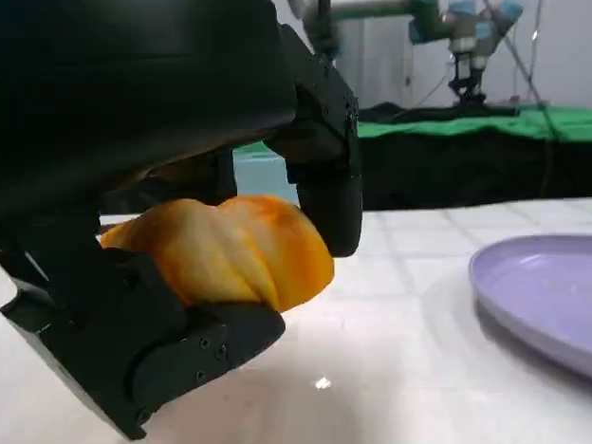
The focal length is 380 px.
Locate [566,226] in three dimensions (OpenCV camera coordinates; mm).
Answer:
(316, 5, 426)

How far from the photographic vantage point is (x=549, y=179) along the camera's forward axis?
74.4cm

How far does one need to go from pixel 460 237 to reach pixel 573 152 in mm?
511

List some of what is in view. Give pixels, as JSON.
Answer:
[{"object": "roll", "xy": [231, 249]}]

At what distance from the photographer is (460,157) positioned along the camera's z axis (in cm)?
76.1

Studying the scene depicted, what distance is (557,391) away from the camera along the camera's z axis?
18.0cm

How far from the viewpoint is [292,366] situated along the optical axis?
0.213 metres

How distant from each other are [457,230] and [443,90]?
165.0cm

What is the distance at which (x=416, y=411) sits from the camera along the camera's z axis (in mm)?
175

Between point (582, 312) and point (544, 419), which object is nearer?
point (544, 419)

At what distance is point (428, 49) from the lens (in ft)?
5.972

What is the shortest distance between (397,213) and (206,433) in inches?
16.10

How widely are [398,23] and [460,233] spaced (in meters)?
1.741

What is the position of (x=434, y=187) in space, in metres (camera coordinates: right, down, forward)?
(0.287, -0.072, 0.772)

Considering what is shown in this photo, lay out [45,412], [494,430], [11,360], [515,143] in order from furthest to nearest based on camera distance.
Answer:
[515,143]
[11,360]
[45,412]
[494,430]

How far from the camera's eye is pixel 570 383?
7.26 inches

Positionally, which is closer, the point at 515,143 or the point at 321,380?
the point at 321,380

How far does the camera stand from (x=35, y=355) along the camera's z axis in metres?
0.236
